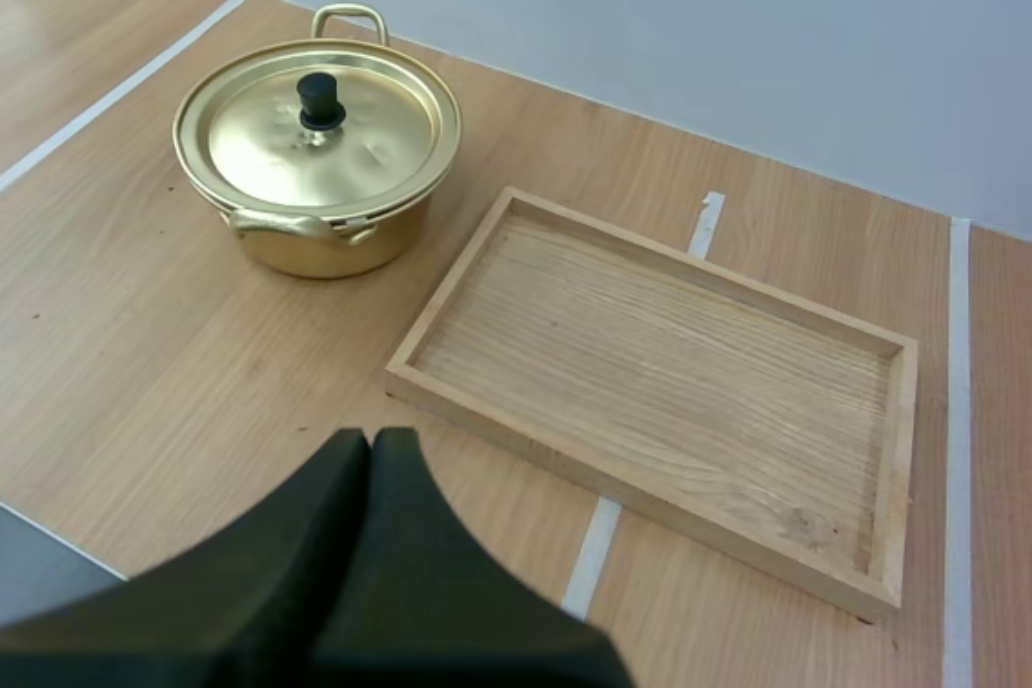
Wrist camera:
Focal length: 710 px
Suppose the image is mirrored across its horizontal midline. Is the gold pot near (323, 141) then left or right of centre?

left

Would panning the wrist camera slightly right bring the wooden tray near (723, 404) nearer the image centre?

yes

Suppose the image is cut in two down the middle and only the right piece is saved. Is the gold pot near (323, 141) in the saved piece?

no

